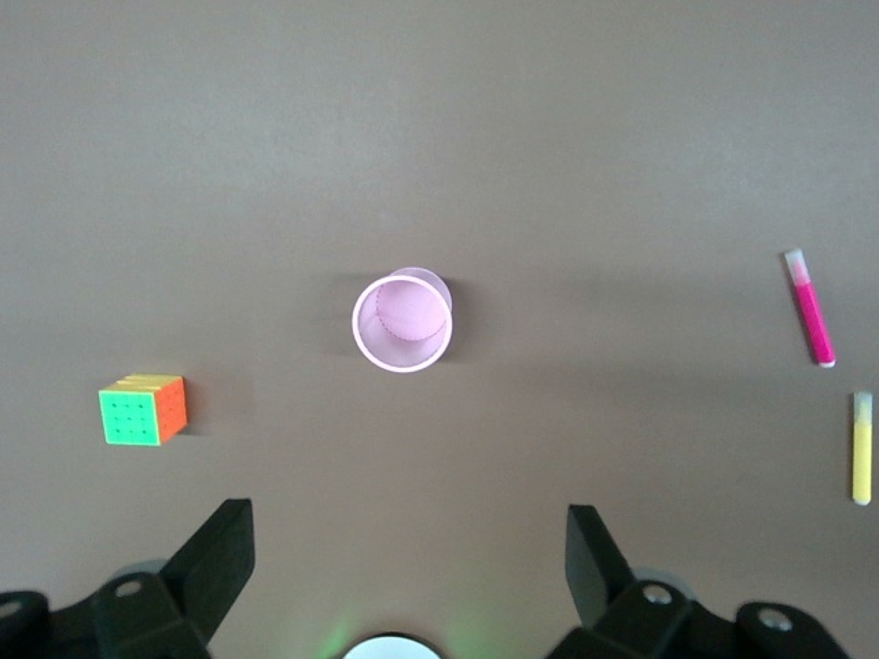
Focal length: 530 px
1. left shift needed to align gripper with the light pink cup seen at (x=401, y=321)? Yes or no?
yes
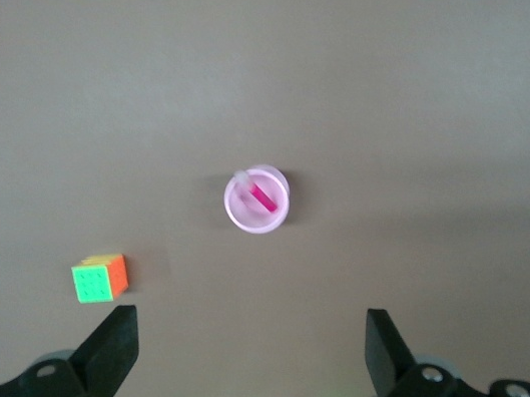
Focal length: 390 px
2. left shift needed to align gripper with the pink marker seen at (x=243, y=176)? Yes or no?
yes
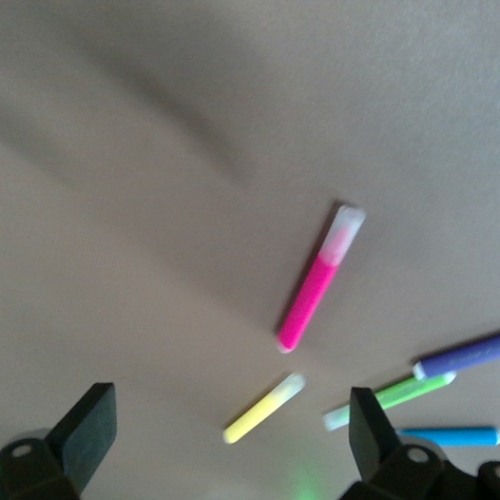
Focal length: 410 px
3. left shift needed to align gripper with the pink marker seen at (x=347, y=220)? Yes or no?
no
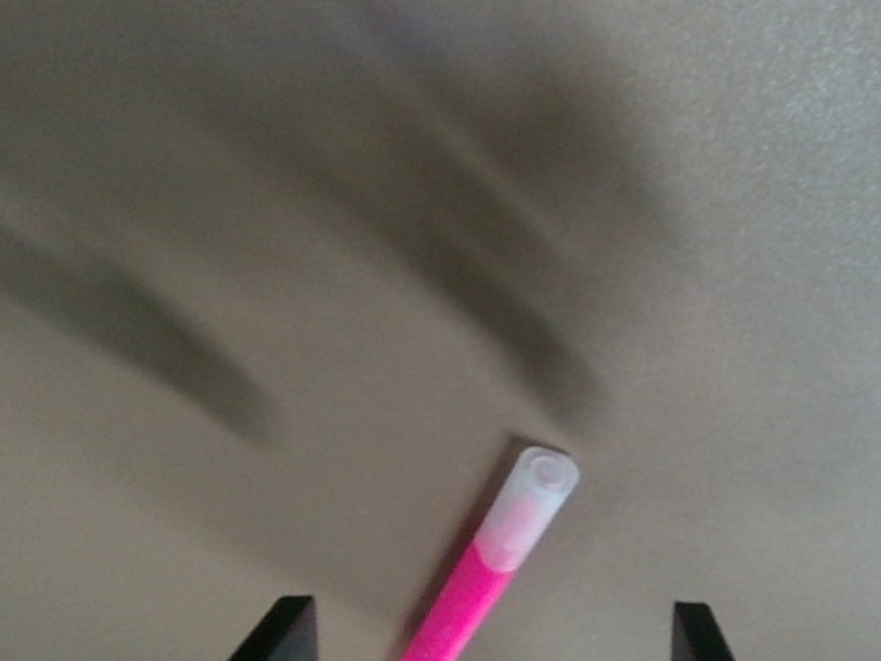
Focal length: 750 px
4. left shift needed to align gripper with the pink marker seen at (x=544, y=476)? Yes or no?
no
